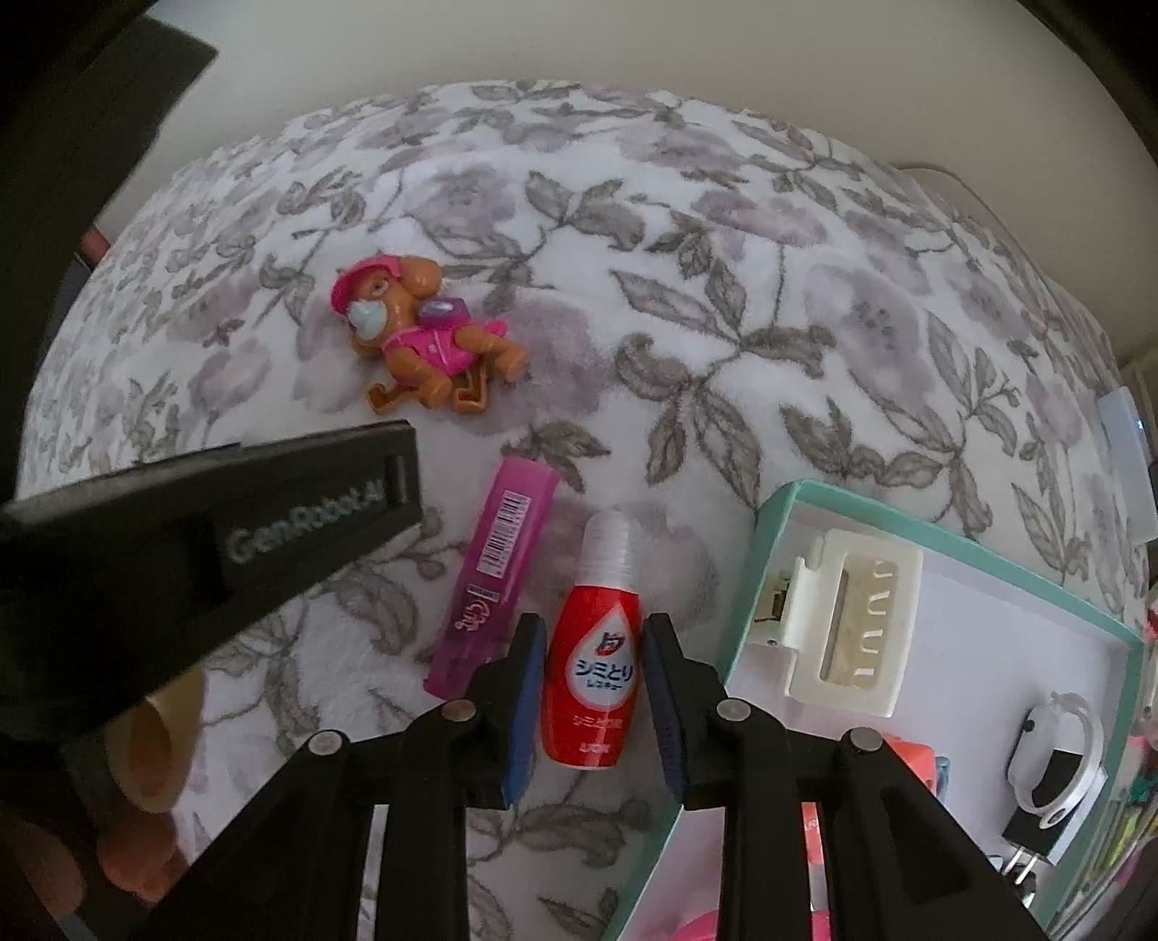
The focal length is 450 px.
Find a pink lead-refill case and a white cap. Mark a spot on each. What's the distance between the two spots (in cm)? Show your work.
Pink lead-refill case: pixel (480, 615), depth: about 12.9 cm
White cap: pixel (609, 556), depth: about 12.7 cm
Offset across the image: about 4.3 cm
Depth offset = 12.9 - 12.7 = 0.2 cm
Distance = sqrt(offset across the image^2 + depth offset^2) = sqrt(4.3^2 + 0.2^2) = 4.3 cm
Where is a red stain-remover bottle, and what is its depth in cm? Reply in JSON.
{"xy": [593, 661], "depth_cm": 10.9}
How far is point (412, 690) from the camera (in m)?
0.132
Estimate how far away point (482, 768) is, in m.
0.067
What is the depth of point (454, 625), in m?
0.129
